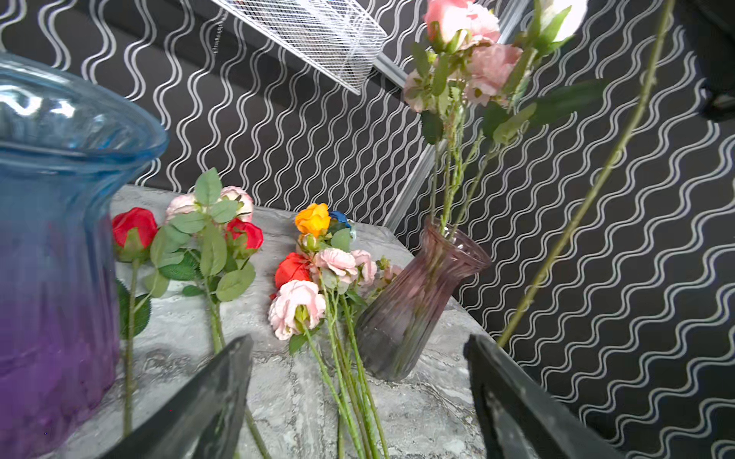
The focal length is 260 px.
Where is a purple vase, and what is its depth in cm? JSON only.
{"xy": [80, 139], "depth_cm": 15.0}
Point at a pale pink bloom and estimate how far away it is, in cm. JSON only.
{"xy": [299, 292], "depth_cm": 34.7}
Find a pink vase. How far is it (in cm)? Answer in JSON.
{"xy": [396, 324], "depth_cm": 34.7}
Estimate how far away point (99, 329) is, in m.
0.177
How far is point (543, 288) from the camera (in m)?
0.611
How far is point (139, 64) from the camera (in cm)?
40.2
